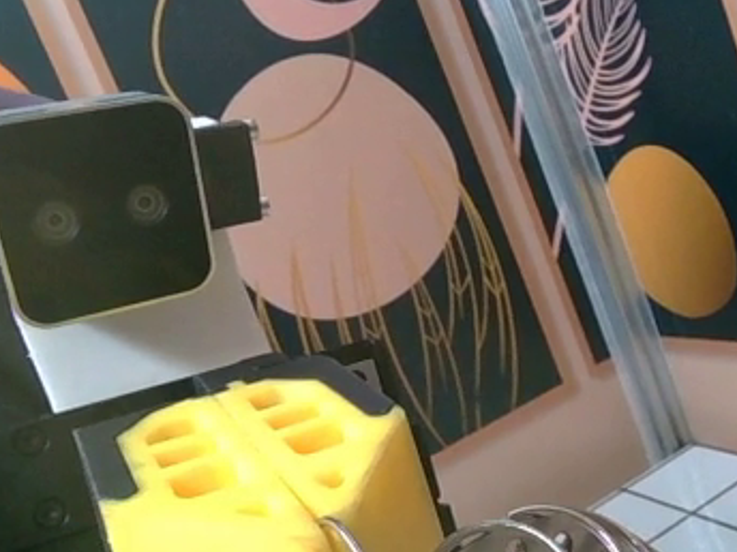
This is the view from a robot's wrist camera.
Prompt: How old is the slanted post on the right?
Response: Can't tell from the photo.

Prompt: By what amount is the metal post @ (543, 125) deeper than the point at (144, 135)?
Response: about 28.1in

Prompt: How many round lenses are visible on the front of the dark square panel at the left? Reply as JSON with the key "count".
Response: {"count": 2}

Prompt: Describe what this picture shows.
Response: Yellow gripper parts and a dark square camera-like device are in front of a wall decorated with abstract shapes and plant designs, with a slanted metal post, a white tiled surface and some shiny curved metal at the lower right.

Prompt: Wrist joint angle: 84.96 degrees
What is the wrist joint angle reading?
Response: The wrist joint angle is 84.96 degrees.

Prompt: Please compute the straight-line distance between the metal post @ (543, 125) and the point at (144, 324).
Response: about 29.9in

